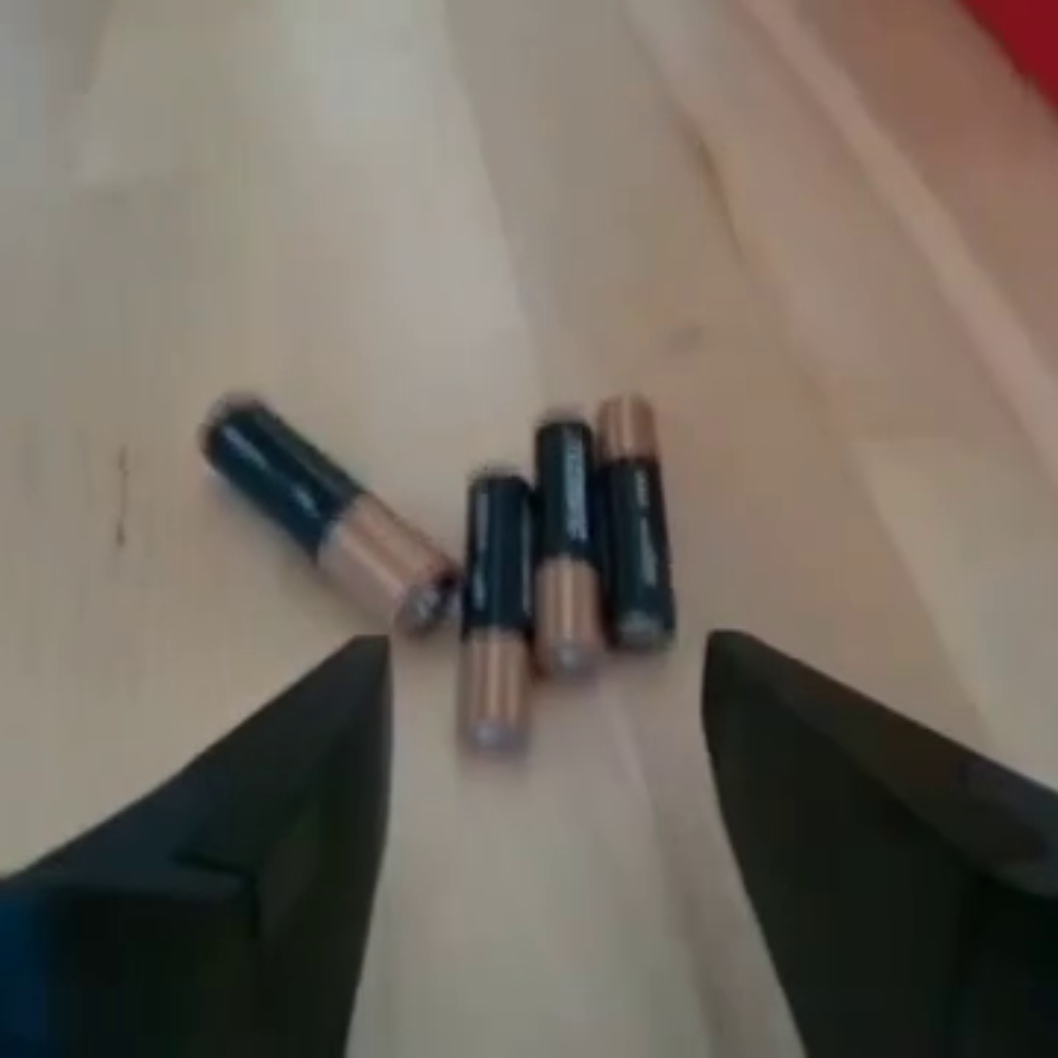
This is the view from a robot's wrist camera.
Question: Tell me how long the battery at (383, 559) is, end to end. Give it in inches. Roughly is fine. Leave out the unit.
Answer: 2

Question: check: width of the battery at (383, 559) < 1 inch?
Answer: Yes.

Question: How far is the battery at (383, 559) from where the picture was taken? Give it in inches. Roughly is fine. Leave out the unit.
Answer: 5

